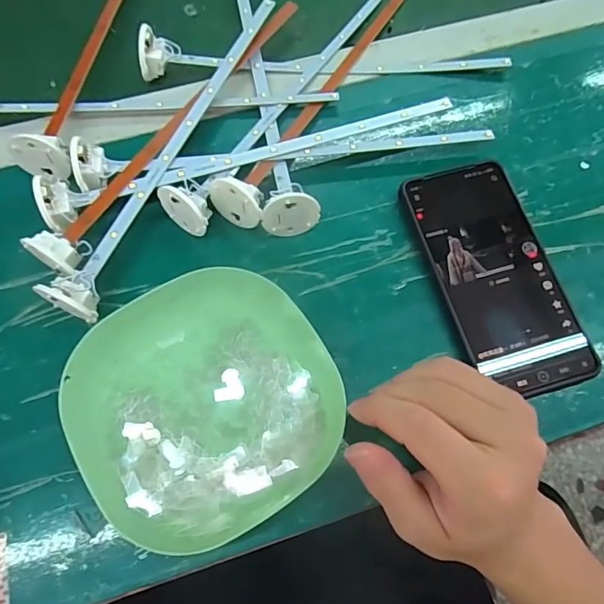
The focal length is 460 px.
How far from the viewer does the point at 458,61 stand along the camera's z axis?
38.0 cm

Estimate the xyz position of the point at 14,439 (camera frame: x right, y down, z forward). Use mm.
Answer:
(-171, 83, 271)

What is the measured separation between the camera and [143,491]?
0.809 ft

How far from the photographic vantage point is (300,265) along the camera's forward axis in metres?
0.314

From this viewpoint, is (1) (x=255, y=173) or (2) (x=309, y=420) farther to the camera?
(1) (x=255, y=173)

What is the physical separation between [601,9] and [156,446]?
0.511m

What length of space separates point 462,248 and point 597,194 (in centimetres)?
12.1

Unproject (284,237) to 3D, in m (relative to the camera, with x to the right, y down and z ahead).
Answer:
(-0.012, -0.045, 0.321)

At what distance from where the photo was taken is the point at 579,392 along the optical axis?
27.9cm

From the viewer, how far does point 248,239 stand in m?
0.322

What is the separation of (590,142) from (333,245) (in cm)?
21.8

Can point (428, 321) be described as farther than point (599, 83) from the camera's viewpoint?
No

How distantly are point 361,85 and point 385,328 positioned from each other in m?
0.209

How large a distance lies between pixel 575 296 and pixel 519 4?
29.8 cm

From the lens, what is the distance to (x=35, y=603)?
238 millimetres

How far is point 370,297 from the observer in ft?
1.000

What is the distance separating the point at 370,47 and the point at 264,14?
91 mm

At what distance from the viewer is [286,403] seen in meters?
0.271

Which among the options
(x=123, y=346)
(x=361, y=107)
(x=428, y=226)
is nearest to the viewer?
(x=123, y=346)

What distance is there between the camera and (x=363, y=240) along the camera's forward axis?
1.059 ft

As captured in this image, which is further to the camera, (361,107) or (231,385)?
(361,107)

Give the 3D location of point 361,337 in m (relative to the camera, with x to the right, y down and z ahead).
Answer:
(0.038, 0.023, 0.293)

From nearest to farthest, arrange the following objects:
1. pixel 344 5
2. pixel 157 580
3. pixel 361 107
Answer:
pixel 157 580 → pixel 361 107 → pixel 344 5
